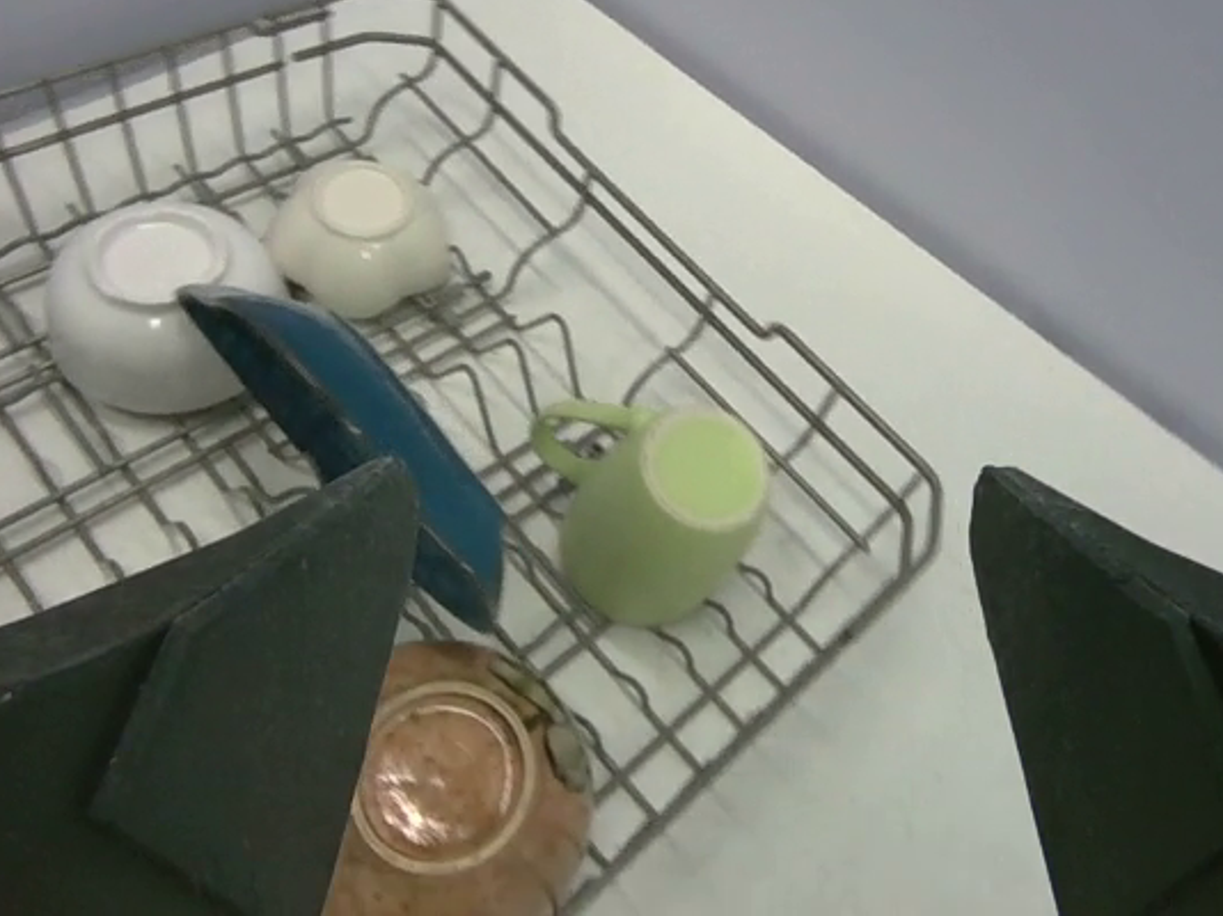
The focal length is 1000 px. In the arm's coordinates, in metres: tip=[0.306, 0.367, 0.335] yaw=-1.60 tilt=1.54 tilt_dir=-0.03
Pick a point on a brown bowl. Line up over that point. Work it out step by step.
Brown bowl: pixel (472, 788)
Going straight down, the gripper lands at: (517, 858)
Gap right in the picture ≈ -0.019 m
Gap up in the picture ≈ 0.020 m
Picture right, in the arm's axes = (cos(yaw), sin(yaw)) = (cos(-1.60), sin(-1.60)) = (-0.029, -1.000)
Picture up, in the arm's axes = (-sin(yaw), cos(yaw)) = (1.000, -0.029)
Move = gap right × picture right + gap up × picture up = -0.019 × (-0.029, -1.000) + 0.020 × (1.000, -0.029) = (0.021, 0.018) m
Target = tip + move = (0.306, 0.367) + (0.021, 0.018) = (0.327, 0.385) m
Length of the move = √(0.021² + 0.018²) = 0.028 m
Lined up already (within 0.02 m)? 0.028 ≥ 0.02, so no
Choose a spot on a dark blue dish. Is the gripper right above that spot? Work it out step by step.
Dark blue dish: pixel (344, 411)
Going straight down, the gripper lands at: (517, 858)
Gap right in the picture ≈ -0.081 m
Gap up in the picture ≈ 0.117 m
Picture right, in the arm's axes = (cos(yaw), sin(yaw)) = (cos(-1.60), sin(-1.60)) = (-0.029, -1.000)
Picture up, in the arm's axes = (-sin(yaw), cos(yaw)) = (1.000, -0.029)
Move = gap right × picture right + gap up × picture up = -0.081 × (-0.029, -1.000) + 0.117 × (1.000, -0.029) = (0.119, 0.078) m
Target = tip + move = (0.306, 0.367) + (0.119, 0.078) = (0.425, 0.445) m
Length of the move = √(0.119² + 0.078²) = 0.142 m
Lined up (within 0.02 m)? 0.142 ≥ 0.02, so no
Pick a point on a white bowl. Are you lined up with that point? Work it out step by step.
White bowl: pixel (136, 356)
Going straight down, the gripper lands at: (517, 858)
Gap right in the picture ≈ -0.195 m
Gap up in the picture ≈ 0.200 m
Picture right, in the arm's axes = (cos(yaw), sin(yaw)) = (cos(-1.60), sin(-1.60)) = (-0.029, -1.000)
Picture up, in the arm's axes = (-sin(yaw), cos(yaw)) = (1.000, -0.029)
Move = gap right × picture right + gap up × picture up = -0.195 × (-0.029, -1.000) + 0.200 × (1.000, -0.029) = (0.206, 0.189) m
Target = tip + move = (0.306, 0.367) + (0.206, 0.189) = (0.512, 0.556) m
Length of the move = √(0.206² + 0.189²) = 0.280 m
Lined up (within 0.02 m)? 0.280 ≥ 0.02, so no
